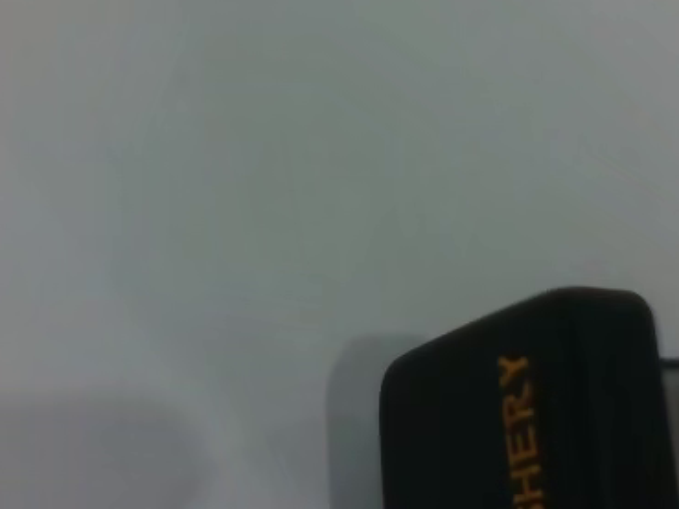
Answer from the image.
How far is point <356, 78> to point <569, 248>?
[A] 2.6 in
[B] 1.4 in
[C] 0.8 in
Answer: A
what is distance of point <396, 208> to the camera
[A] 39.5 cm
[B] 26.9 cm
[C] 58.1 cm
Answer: B
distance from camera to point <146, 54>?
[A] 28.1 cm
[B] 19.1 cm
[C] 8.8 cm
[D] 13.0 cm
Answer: A
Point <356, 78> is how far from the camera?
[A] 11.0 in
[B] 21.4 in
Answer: A
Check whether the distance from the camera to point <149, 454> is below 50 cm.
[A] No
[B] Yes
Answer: B
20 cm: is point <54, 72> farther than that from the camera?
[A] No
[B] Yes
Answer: B
